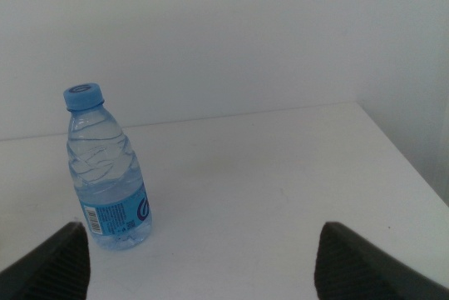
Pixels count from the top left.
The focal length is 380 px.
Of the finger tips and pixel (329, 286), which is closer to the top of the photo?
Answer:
the finger tips
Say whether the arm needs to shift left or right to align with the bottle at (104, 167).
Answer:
left
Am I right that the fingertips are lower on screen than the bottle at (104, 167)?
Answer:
yes
